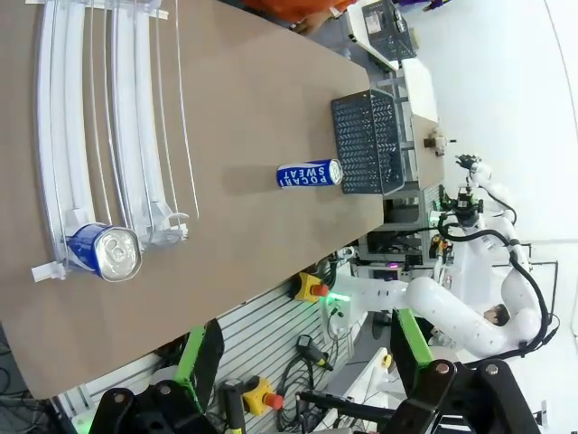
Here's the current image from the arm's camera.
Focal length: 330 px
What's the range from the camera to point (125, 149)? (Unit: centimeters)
About 39.8cm
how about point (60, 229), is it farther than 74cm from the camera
No
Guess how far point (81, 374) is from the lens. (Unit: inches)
About 13.4in
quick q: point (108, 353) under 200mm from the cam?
No
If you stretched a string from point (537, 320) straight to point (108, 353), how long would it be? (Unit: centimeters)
About 101.2cm
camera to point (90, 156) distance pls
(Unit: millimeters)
About 359mm
